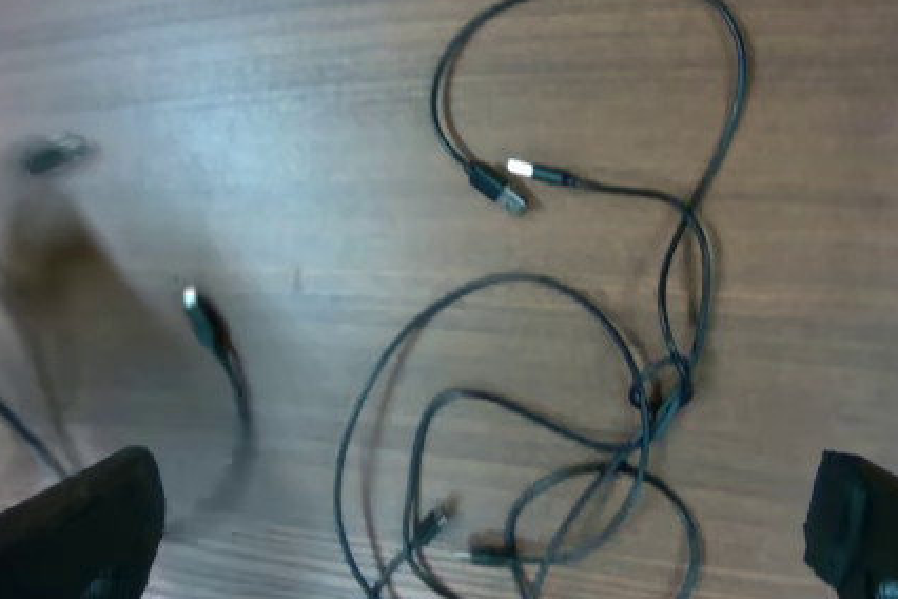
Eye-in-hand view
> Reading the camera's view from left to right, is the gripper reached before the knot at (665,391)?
yes
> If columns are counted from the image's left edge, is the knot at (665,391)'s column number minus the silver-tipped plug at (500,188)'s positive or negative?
positive
